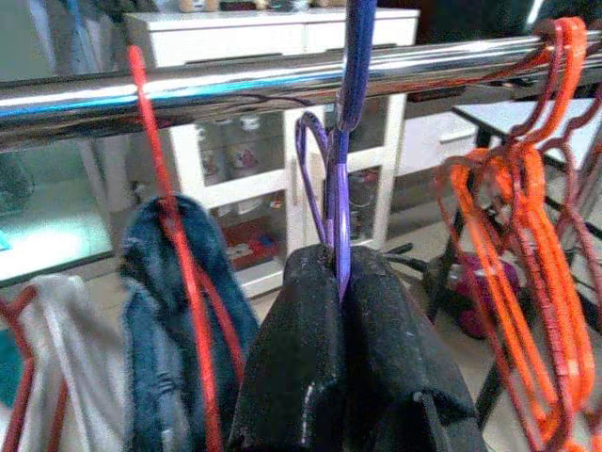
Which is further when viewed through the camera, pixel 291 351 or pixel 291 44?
pixel 291 44

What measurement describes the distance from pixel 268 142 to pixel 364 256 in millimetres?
896

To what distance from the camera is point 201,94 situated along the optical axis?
0.481 feet

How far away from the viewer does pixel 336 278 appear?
7.8cm

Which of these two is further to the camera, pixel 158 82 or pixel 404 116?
pixel 404 116

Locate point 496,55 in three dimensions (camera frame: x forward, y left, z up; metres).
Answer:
(0.199, -0.101, 0.090)

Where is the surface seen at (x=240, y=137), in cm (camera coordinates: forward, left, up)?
(91.5, 15.0, 21.0)

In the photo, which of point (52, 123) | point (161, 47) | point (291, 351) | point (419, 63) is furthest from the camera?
point (161, 47)

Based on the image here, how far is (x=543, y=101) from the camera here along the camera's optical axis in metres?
0.21

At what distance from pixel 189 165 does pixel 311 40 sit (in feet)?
1.30

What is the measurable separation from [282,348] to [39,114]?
12.1 centimetres

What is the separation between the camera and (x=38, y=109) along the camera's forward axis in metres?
0.13

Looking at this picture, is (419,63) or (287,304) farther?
(419,63)

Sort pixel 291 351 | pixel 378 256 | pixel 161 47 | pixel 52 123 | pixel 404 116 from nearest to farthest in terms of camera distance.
1. pixel 291 351
2. pixel 378 256
3. pixel 52 123
4. pixel 161 47
5. pixel 404 116

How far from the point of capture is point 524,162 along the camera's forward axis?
0.24 metres

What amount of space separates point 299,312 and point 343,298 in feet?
0.04

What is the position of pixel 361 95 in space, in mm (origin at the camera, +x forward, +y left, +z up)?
(75, -12, 26)

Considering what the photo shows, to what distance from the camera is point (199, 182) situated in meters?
0.85

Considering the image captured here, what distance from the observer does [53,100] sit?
5.02 inches

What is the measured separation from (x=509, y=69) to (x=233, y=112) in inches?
6.11

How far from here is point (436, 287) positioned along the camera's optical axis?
1.03 m

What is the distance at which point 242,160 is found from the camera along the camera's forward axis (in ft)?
3.07

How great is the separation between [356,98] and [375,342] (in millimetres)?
46
